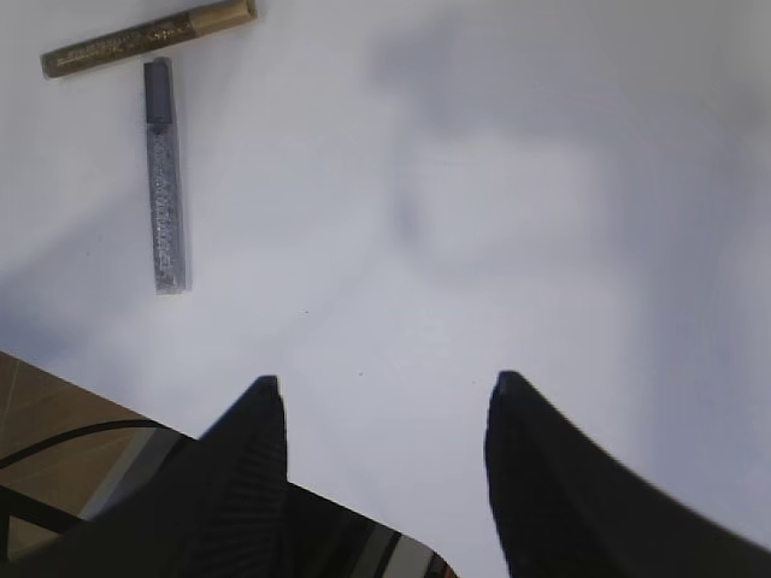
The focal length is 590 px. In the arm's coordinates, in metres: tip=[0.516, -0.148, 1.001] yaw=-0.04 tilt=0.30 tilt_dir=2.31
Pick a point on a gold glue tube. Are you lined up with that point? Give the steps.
Gold glue tube: pixel (164, 33)
Spot straight below the gripper: (456, 232)
Offset right in the image: about -0.161 m
Offset up in the image: about 0.106 m
Image right, in the arm's axes = (cos(yaw), sin(yaw)) = (cos(-0.04), sin(-0.04)) = (0.999, -0.040)
Image up, in the arm's axes = (-sin(yaw), cos(yaw)) = (0.040, 0.999)
Move = offset right * image right + offset up * image up = -0.161 * (0.999, -0.040) + 0.106 * (0.040, 0.999) = (-0.157, 0.112) m
Goal = tip + move = (0.516, -0.148) + (-0.157, 0.112) = (0.359, -0.036) m
Length of the move = sqrt((-0.157)^2 + 0.112^2) = 0.193 m
Lined up (within 0.02 m)? 0.193 >= 0.02, so no
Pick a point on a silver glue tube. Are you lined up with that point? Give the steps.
Silver glue tube: pixel (159, 102)
Spot straight below the gripper: (456, 232)
Offset right in the image: about -0.167 m
Offset up in the image: about 0.069 m
Image right, in the arm's axes = (cos(yaw), sin(yaw)) = (cos(-0.04), sin(-0.04)) = (0.999, -0.040)
Image up, in the arm's axes = (-sin(yaw), cos(yaw)) = (0.040, 0.999)
Move = offset right * image right + offset up * image up = -0.167 * (0.999, -0.040) + 0.069 * (0.040, 0.999) = (-0.164, 0.076) m
Goal = tip + move = (0.516, -0.148) + (-0.164, 0.076) = (0.352, -0.072) m
Length of the move = sqrt((-0.164)^2 + 0.076^2) = 0.181 m
Lined up (within 0.02 m)? 0.181 >= 0.02, so no
